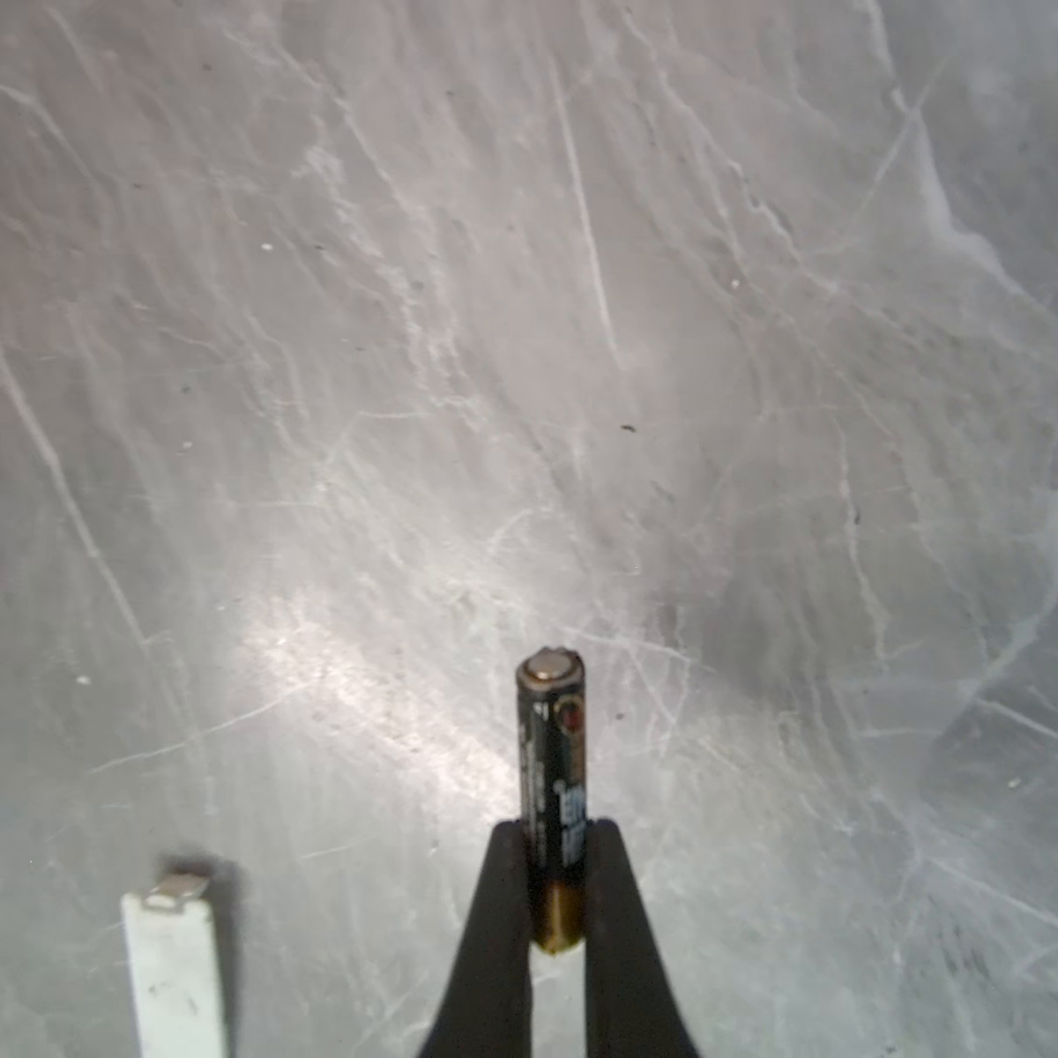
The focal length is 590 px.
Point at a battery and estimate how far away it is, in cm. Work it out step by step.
Location: (548, 677)
Endpoints: (550, 647), (554, 953)
Apparent span = √((554 - 550)² + (953 - 647)²) = 306 px
True span ≈ 4.4 cm
Depth = focal length · true span / apparent span = 590 · 4.4 / 306 = 8.5 cm
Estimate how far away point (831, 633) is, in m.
0.142
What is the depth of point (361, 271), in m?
0.147
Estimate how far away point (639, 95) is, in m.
0.136
